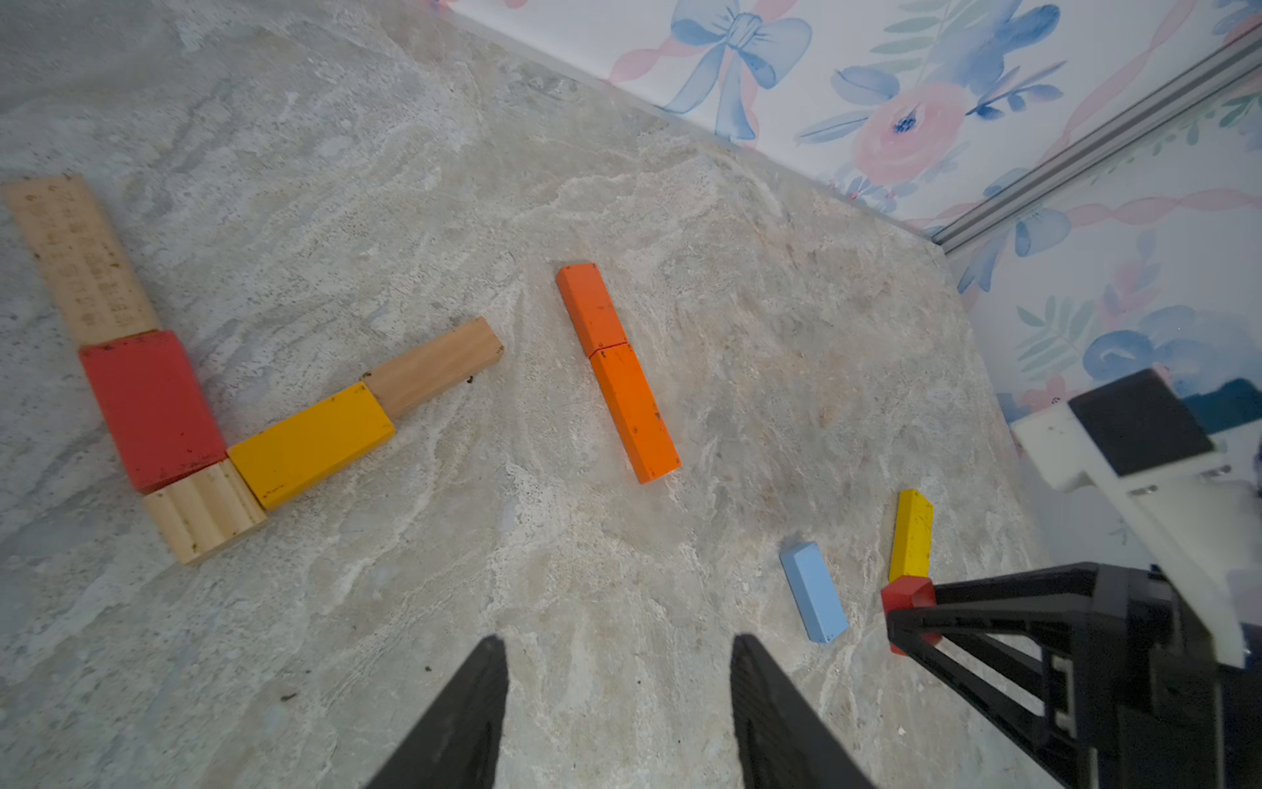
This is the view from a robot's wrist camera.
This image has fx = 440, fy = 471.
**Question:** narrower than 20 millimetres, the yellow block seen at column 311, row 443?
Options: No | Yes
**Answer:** No

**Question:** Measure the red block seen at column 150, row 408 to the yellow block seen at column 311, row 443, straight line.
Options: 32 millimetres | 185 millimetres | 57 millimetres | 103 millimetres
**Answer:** 57 millimetres

